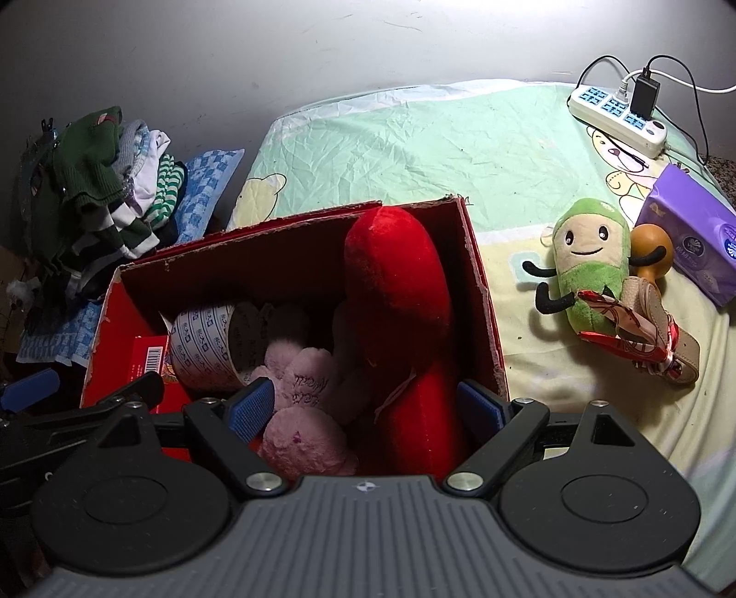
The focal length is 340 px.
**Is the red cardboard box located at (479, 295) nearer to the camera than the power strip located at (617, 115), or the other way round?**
red cardboard box

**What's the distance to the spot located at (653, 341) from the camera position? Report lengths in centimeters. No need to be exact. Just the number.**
17

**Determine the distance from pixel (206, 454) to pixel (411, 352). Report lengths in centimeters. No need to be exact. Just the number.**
14

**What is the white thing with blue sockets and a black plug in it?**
A power strip

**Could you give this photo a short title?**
Open Box on the Bed

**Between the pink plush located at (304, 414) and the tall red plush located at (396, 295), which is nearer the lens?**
tall red plush

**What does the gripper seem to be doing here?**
It seems to be packing soft toys into a box or taking them out.

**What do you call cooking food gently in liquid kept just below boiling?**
Simmering

